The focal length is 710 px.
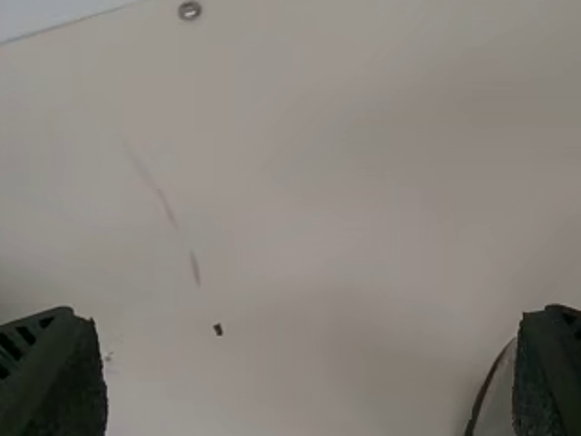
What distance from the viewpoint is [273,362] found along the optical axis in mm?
356

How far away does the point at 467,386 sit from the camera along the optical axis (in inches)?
13.39

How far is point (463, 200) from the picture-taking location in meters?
0.381

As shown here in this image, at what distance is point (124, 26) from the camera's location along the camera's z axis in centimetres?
45.1

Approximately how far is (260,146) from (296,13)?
0.094m

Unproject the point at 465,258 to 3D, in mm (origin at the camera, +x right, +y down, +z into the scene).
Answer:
(93, 22, 367)

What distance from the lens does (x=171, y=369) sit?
360 mm

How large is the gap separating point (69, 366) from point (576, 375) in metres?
0.074

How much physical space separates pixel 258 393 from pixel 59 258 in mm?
133

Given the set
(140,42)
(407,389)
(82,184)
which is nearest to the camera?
(407,389)

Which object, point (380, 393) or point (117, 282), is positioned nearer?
point (380, 393)

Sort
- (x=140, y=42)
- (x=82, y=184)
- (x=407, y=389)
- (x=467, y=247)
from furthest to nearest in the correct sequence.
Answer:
(x=140, y=42) → (x=82, y=184) → (x=467, y=247) → (x=407, y=389)

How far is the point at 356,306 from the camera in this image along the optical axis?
14.30 inches

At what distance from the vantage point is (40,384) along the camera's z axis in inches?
3.97

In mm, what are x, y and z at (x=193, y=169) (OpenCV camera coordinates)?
(-53, -26, 406)

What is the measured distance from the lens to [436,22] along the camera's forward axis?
430 millimetres

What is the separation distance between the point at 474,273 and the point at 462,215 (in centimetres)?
3.4

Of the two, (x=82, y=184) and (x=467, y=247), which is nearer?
(x=467, y=247)

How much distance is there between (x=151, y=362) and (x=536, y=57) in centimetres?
27.8

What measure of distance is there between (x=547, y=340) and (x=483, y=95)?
323 mm

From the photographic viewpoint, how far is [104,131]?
42.2cm

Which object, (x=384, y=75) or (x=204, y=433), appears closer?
(x=204, y=433)

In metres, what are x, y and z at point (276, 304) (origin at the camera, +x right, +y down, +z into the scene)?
(-0.007, 0.045, 0.368)
